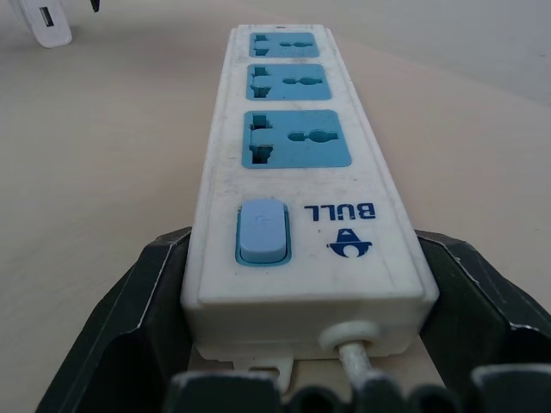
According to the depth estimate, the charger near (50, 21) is 9.1 in from the camera.
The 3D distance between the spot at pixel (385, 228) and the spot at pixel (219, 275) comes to 1.6 in.
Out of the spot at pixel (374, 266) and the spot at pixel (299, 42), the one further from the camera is the spot at pixel (299, 42).
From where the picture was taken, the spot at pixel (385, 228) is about 3.2 in away.
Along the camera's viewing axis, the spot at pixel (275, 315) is 2.8 in out.
